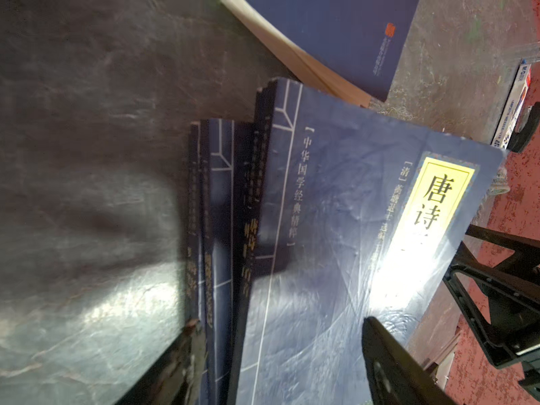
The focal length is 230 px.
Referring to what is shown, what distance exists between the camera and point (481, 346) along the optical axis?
0.166 m

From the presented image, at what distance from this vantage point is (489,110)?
38.0cm

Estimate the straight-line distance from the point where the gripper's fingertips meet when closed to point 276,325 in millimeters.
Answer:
11

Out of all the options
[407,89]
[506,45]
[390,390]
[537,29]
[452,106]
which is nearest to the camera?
[390,390]

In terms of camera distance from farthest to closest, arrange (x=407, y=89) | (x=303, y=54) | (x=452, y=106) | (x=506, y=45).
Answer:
(x=506, y=45)
(x=452, y=106)
(x=407, y=89)
(x=303, y=54)

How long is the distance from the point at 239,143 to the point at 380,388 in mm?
100

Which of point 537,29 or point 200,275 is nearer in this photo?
point 200,275

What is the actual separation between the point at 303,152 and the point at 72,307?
0.375 feet

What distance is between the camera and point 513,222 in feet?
1.849

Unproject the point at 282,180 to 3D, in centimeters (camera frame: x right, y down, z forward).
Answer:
(0.5, -0.8, 8.7)

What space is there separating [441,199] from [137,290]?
16.3 centimetres

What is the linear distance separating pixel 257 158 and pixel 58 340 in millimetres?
110

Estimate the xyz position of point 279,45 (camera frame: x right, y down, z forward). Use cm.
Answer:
(0.6, -7.7, 11.8)

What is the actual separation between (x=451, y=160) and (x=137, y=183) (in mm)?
152

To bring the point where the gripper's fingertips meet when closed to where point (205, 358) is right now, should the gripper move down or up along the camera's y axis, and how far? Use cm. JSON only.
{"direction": "down", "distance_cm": 2.0}

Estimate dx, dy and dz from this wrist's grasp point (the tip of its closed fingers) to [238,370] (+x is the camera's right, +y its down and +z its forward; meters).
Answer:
(-0.020, 0.022, 0.010)

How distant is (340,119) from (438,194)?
7.4 cm

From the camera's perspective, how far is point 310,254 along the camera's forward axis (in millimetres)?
102

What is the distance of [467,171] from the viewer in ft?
0.378

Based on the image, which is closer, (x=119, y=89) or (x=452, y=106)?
(x=119, y=89)

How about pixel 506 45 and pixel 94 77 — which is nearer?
pixel 94 77

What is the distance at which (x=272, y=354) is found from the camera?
0.360 feet

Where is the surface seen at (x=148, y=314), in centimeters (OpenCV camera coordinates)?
(-6.1, 5.3, 12.0)

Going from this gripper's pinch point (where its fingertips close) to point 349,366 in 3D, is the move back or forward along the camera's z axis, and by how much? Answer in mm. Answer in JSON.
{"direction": "forward", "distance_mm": 42}

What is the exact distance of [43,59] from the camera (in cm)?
8.2

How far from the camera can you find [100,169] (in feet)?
0.318

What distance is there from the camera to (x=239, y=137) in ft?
0.301
